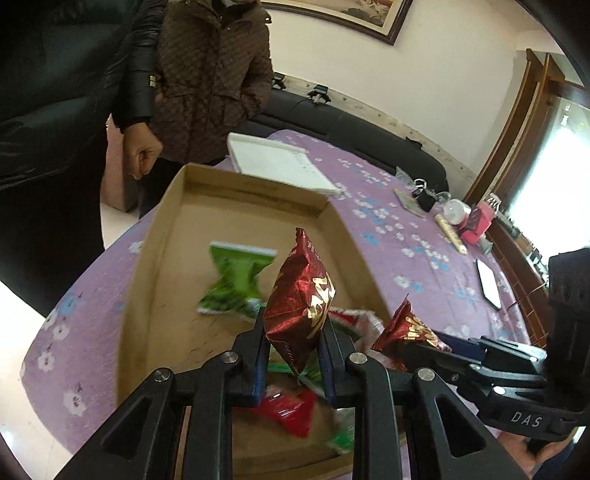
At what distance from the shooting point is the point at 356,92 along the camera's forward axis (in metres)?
1.343

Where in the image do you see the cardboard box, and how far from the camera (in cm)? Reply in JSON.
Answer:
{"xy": [162, 259], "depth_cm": 17.9}

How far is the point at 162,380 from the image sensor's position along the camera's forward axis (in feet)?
0.199

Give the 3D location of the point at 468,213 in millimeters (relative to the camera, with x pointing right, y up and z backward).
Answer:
(569, 133, -558)

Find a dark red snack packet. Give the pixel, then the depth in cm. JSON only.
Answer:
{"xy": [301, 303], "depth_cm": 9.0}

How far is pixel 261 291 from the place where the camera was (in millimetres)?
200

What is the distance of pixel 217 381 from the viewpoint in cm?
6.5

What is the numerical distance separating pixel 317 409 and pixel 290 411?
0.034 m

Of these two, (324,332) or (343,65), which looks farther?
(343,65)

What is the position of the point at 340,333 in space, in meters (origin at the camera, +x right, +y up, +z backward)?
(0.022, -0.035, -0.096)

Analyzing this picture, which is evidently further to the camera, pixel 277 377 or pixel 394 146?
pixel 394 146

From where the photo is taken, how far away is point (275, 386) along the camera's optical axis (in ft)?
0.410

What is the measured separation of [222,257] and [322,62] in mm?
1822

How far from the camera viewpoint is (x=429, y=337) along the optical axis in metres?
0.122

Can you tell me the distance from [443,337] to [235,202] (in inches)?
10.58

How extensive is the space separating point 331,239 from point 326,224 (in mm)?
26

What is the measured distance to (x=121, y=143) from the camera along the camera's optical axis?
2.725 feet

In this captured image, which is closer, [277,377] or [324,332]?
[324,332]

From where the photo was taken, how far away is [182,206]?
236 mm
